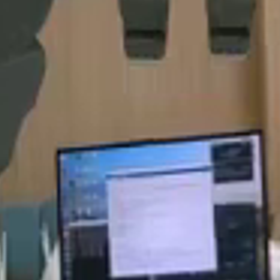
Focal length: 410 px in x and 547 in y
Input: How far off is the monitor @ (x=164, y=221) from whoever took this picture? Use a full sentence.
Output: From where the picture was taken, the monitor @ (x=164, y=221) is about 104.9 cm away.
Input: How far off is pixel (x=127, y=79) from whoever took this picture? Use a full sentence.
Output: From where the picture was taken, pixel (x=127, y=79) is about 280.1 cm away.
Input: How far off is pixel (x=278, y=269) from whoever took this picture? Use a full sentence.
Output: From where the picture was taken, pixel (x=278, y=269) is about 103.8 cm away.
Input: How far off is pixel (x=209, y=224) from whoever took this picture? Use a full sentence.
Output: From where the picture was taken, pixel (x=209, y=224) is about 102.2 cm away.
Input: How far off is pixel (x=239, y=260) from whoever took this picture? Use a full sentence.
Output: From where the picture was taken, pixel (x=239, y=260) is about 99.6 cm away.
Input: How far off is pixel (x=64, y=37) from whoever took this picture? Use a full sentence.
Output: From where the picture was taken, pixel (x=64, y=37) is about 285.0 cm away.
